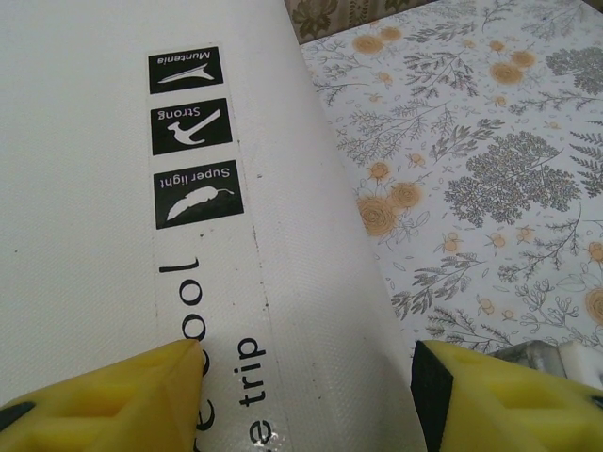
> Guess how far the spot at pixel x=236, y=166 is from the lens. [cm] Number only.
11.3
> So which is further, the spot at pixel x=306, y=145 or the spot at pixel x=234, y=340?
spot at pixel x=306, y=145
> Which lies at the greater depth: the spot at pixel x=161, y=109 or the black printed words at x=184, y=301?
spot at pixel x=161, y=109
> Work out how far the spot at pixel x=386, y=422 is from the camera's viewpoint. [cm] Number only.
9.0
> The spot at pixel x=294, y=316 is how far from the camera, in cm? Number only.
9.3
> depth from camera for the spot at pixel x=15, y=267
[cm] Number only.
9.9
